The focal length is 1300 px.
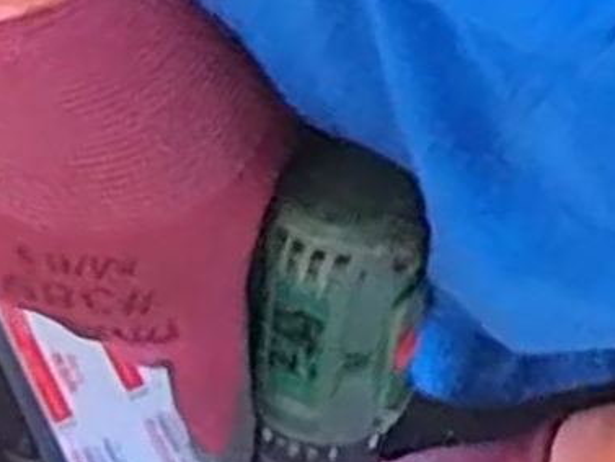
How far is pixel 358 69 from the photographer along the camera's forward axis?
0.314 metres

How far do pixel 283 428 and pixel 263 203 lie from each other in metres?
0.079

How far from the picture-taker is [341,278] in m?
0.365

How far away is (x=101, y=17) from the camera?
0.327 m

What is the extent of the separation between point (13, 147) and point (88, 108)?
0.025 m

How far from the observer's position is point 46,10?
323 mm

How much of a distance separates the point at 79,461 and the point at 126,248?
24.5 cm

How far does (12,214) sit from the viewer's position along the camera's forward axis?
0.351 meters

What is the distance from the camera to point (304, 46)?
324 mm

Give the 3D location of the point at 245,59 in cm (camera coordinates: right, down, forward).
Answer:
(-1.7, -4.6, 34.9)

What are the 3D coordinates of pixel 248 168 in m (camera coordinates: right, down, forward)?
(-0.016, -0.017, 0.357)

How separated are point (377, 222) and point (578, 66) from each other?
0.346 ft

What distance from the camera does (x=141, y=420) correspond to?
1.903ft

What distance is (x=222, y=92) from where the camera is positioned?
0.348m

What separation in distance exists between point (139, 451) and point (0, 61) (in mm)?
282

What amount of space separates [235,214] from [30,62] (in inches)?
2.81

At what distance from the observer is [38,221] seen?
35.0 cm

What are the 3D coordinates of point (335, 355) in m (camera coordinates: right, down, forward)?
(0.007, 0.035, 0.385)
